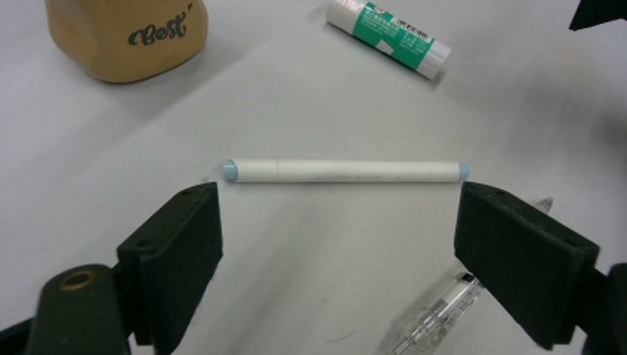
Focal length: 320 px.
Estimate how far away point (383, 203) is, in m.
0.18
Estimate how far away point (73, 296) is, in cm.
5.5
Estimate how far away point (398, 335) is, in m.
0.15
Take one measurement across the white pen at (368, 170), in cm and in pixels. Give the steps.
Actual size ≈ 14.4 cm
Opposite edges: (224, 170), (468, 170)
Size in pixels = 468 - 224 = 244 px
